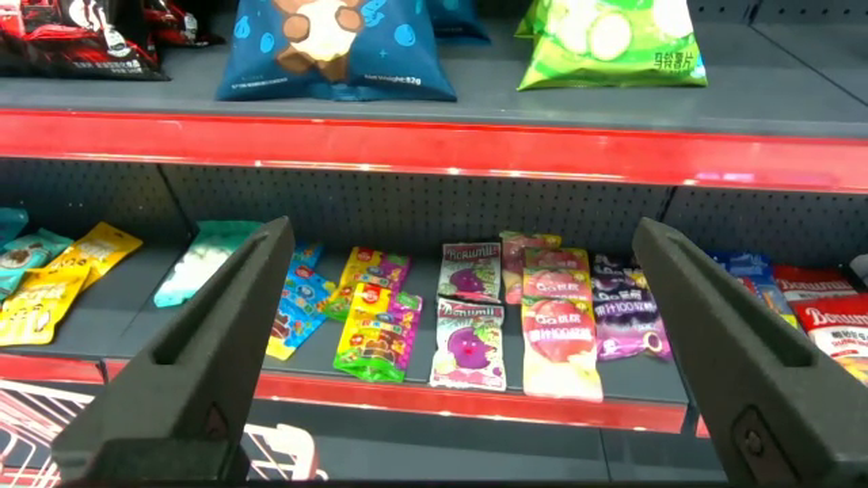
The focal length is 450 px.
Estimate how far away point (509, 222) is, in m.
0.83
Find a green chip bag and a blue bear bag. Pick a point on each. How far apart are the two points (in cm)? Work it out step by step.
Green chip bag: pixel (613, 42), depth ≈ 38.7 cm
Blue bear bag: pixel (330, 49), depth ≈ 35.9 cm
Difference across the image ≈ 24.0 cm
Depth difference = 38.7 - 35.9 = 2.8 cm
Straight-line distance = sqrt(difference across the image^2 + depth difference^2) = sqrt(24.0^2 + 2.8^2) = 24.2 cm
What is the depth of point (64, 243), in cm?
92.3
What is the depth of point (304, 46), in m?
0.36
